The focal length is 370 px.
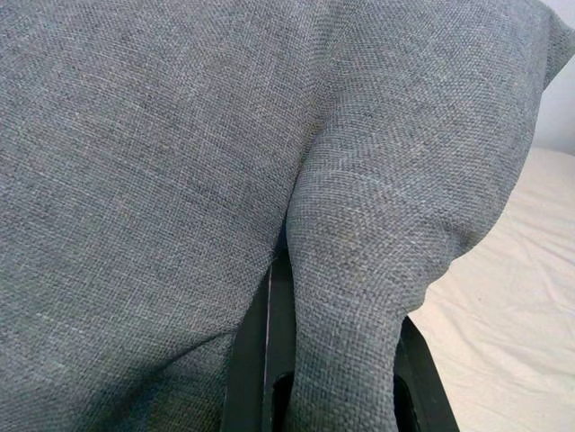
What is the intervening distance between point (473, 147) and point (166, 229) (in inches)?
2.84

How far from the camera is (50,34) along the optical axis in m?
0.084

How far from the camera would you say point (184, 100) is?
8.8 centimetres

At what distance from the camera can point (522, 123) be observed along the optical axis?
97 millimetres

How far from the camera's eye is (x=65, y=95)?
3.12 inches

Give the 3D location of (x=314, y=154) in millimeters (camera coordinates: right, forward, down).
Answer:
(7, 91, -14)

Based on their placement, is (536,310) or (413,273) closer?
(413,273)

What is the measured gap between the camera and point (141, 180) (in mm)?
81

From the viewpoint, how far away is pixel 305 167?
0.091 metres

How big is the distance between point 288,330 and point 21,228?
0.056 meters

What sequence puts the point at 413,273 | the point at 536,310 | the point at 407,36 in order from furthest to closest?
1. the point at 536,310
2. the point at 407,36
3. the point at 413,273

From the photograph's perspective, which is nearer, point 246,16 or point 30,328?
point 30,328

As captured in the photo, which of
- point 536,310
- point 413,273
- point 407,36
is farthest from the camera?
point 536,310

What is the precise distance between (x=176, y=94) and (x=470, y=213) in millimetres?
73

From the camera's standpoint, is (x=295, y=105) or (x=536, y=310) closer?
(x=295, y=105)

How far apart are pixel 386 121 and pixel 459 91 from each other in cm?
2.0

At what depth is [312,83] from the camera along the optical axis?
0.102 meters

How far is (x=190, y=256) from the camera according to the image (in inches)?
3.30

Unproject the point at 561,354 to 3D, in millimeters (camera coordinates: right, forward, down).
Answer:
(354, 469, 184)

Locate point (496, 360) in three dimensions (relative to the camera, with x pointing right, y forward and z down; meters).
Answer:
(0.258, 0.449, 0.184)

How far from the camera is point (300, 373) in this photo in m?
0.062

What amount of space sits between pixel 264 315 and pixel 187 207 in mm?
31

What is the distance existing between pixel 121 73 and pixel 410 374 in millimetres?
86
